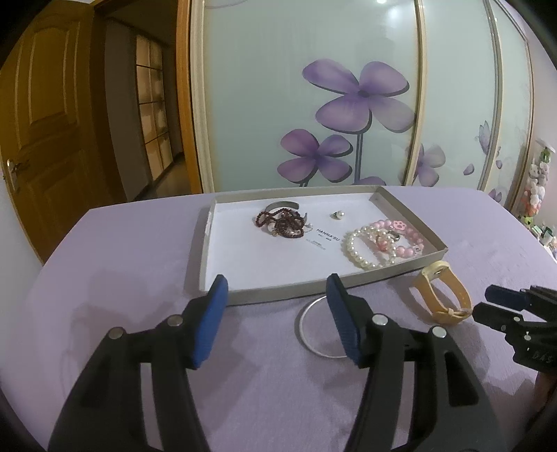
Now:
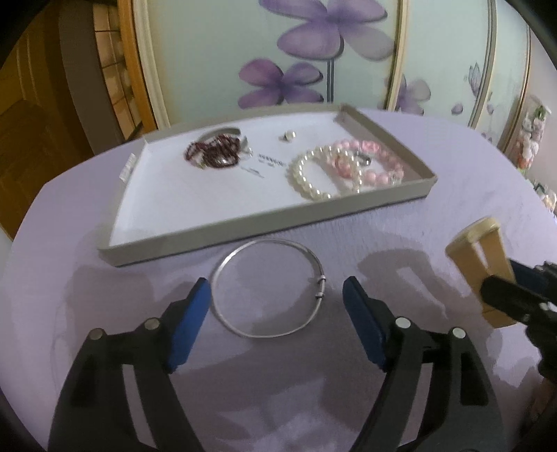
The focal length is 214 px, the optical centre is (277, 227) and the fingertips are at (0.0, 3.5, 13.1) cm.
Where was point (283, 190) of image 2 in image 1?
[341, 260]
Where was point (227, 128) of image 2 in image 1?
[287, 202]
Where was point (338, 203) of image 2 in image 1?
[380, 271]
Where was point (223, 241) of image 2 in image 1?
[303, 295]
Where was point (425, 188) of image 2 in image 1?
[438, 257]
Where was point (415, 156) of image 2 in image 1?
[432, 231]
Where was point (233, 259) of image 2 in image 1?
[311, 308]
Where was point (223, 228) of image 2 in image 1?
[306, 287]
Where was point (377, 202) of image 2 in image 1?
[405, 270]
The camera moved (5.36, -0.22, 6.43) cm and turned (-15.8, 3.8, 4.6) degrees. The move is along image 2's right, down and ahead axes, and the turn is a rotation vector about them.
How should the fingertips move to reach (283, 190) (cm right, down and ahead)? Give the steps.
Same point in image 1: (341, 260)
Lens distortion: too large to triangulate
Estimated depth ≈ 18.5 cm
Right of the camera = (x - centre x) · depth / focal length = (283 - 277) · 18.5 / 214 = 0.5 cm
Down from the camera = (y - centre y) · depth / focal length = (190 - 227) · 18.5 / 214 = -3.2 cm
From the fingertips = (right, down, depth) - fingertips = (0.5, -3.2, 18.5) - (0.0, 3.5, 13.1) = (0.5, -6.7, 5.4) cm
Is that point where the fingertips would close? no
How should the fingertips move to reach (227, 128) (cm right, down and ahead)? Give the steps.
Same point in image 1: (287, 202)
Lens distortion: too large to triangulate
Estimated depth ≈ 25.6 cm
Right of the camera ≈ -6.7 cm
Down from the camera ≈ -13.1 cm
From the fingertips = (right, down, depth) - fingertips = (-6.7, -13.1, 25.6) - (0.0, 3.5, 13.1) = (-6.7, -16.6, 12.5) cm
Is that point where the fingertips would close? no
